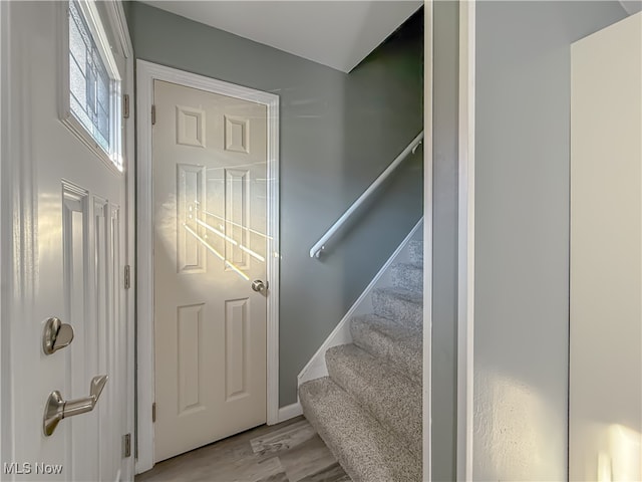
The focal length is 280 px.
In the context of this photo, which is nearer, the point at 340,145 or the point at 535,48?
the point at 535,48

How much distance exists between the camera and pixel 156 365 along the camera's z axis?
1.49m

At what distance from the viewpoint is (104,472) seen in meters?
0.96

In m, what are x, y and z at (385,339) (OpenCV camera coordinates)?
(0.40, 0.61, 1.74)

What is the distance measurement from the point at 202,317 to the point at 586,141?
193 cm

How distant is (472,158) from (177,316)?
1569 millimetres

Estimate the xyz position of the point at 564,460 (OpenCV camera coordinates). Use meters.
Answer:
(0.93, 0.84, 1.08)

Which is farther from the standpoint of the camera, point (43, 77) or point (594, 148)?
point (594, 148)

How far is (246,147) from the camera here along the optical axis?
169 centimetres

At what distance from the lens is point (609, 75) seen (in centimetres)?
100

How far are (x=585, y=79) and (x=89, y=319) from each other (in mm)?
1859

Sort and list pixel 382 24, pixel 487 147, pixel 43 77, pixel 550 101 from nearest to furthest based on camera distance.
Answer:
pixel 43 77 → pixel 487 147 → pixel 550 101 → pixel 382 24

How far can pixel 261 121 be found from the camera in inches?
67.7

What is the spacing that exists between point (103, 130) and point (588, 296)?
6.39ft

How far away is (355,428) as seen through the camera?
1453 mm

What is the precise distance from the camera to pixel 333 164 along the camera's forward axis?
1.98m

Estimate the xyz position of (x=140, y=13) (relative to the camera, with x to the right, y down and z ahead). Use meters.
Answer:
(-0.90, -1.13, 1.41)

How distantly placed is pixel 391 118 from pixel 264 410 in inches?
90.5

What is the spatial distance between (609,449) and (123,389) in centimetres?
198

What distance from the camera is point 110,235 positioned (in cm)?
105

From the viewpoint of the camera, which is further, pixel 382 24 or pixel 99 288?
pixel 382 24

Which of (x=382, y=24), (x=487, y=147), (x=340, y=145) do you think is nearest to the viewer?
(x=487, y=147)

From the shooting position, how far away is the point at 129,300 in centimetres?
135
